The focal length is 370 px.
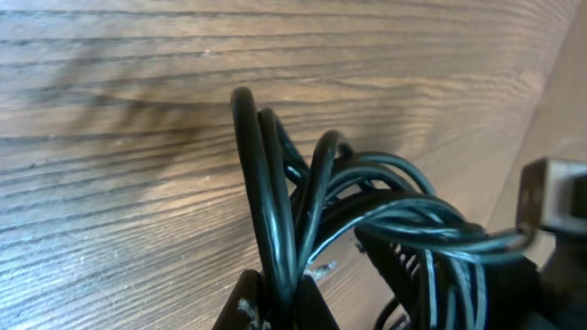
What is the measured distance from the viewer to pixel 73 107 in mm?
114

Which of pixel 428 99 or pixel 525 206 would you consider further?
pixel 428 99

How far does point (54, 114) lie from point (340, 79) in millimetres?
150

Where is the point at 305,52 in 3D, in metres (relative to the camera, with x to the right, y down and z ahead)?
(0.006, -0.056, 0.185)

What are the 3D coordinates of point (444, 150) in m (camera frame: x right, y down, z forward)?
(0.166, -0.016, 0.411)

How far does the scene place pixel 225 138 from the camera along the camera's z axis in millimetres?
167

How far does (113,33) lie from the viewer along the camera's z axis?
0.377 feet

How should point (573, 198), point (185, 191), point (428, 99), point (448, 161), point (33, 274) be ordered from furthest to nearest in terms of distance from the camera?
point (448, 161), point (428, 99), point (573, 198), point (185, 191), point (33, 274)

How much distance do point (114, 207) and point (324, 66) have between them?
12.6 centimetres

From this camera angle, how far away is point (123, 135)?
13.0 cm

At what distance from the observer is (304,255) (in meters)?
0.094

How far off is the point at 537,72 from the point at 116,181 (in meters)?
0.708

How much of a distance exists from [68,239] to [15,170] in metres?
0.033

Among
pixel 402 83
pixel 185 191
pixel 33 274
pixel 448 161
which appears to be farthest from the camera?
pixel 448 161

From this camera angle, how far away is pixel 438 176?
1.421ft

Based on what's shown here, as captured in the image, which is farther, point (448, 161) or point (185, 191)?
point (448, 161)

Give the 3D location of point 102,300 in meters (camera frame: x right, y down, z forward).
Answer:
(-0.079, 0.056, 0.151)

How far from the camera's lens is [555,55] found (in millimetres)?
696

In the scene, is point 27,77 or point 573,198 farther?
point 573,198

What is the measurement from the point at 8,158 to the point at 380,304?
1.420 feet

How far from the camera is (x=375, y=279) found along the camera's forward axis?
1.326 feet

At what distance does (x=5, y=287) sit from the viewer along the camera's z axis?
0.393 feet

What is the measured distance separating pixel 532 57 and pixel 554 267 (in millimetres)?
496
